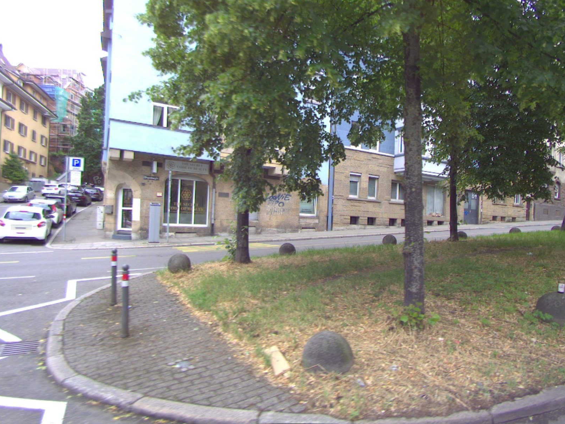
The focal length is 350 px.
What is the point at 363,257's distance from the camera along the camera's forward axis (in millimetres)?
8274

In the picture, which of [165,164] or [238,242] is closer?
[238,242]

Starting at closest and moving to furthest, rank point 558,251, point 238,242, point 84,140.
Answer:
point 238,242, point 558,251, point 84,140

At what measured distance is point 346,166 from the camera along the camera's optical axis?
22.5 metres

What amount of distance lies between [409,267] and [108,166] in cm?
1544

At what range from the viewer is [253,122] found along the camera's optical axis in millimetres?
4519

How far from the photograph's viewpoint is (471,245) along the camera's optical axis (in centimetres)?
977

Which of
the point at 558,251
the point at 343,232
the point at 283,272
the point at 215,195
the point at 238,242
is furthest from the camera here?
the point at 343,232

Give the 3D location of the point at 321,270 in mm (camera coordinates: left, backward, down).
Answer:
(-774, -6910, 1113)

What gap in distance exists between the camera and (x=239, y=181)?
657 centimetres

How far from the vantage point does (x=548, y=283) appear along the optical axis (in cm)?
575

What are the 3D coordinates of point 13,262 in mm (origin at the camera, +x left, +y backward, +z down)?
(7788, -10437, 1401)

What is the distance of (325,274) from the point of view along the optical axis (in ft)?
21.4

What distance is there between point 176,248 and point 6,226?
7072mm

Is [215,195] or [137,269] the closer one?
[137,269]

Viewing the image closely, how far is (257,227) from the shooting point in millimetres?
19501

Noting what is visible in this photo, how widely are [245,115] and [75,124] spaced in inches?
2301

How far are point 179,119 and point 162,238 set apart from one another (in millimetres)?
12007

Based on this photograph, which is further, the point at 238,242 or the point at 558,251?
the point at 558,251

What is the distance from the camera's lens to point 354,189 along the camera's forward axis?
23133 mm

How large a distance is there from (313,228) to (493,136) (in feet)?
46.1

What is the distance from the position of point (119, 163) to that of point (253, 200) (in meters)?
11.8

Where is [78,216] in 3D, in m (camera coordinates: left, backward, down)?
(14.56, -25.57, 0.31)
